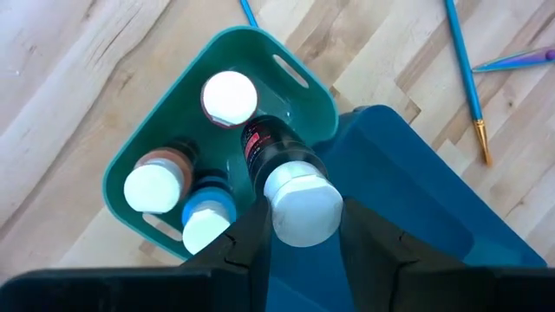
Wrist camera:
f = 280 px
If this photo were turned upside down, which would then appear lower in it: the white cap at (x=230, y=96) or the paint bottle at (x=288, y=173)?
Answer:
the white cap
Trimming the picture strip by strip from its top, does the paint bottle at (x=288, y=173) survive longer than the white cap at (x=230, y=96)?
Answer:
yes
